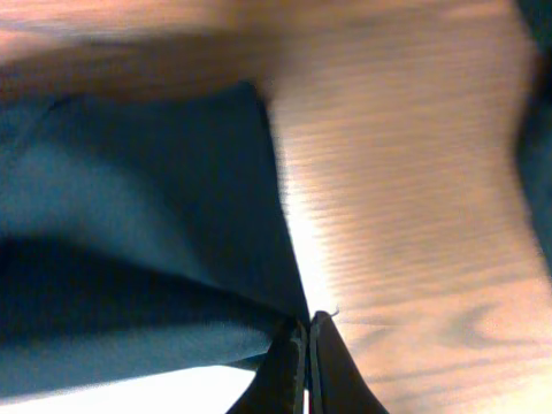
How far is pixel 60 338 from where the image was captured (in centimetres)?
18.2

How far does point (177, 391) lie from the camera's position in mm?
239

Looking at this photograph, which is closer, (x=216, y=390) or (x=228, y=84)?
(x=228, y=84)

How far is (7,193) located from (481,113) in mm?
236

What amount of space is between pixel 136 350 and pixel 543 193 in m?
0.233

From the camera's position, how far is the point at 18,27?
15.5 cm

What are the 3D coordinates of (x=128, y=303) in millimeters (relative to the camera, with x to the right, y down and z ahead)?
(-69, 45, 182)

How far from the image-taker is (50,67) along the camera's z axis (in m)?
0.161

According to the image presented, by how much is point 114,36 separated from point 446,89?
15.6 cm

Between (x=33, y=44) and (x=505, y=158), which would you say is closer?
(x=33, y=44)

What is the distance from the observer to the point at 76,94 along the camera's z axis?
0.167 meters

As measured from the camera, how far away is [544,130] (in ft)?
0.612

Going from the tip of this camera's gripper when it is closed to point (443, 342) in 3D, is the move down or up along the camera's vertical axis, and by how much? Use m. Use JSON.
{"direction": "down", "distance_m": 0.061}

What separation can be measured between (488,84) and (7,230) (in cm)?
24.8

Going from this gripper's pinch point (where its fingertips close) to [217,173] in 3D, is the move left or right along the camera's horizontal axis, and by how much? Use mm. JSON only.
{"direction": "left", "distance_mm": 35}

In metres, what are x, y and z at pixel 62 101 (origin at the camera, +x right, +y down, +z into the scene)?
(-0.090, -0.045, 0.166)

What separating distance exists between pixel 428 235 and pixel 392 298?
0.154 feet

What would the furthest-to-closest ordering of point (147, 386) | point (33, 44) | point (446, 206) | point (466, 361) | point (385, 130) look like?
point (466, 361), point (147, 386), point (446, 206), point (385, 130), point (33, 44)

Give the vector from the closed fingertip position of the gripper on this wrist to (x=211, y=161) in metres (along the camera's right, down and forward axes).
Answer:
(-0.038, -0.056, 0.082)

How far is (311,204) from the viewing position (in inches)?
7.87

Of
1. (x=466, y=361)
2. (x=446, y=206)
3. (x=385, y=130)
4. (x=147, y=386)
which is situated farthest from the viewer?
(x=466, y=361)

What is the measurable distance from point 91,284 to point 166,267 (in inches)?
1.47

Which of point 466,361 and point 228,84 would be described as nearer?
point 228,84

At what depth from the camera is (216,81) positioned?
171 millimetres

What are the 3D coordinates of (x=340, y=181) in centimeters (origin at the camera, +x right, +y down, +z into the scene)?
(3.5, -1.4, 19.7)

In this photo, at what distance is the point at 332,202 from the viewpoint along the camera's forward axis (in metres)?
0.201

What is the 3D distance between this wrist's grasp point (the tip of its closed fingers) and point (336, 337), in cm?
2.1
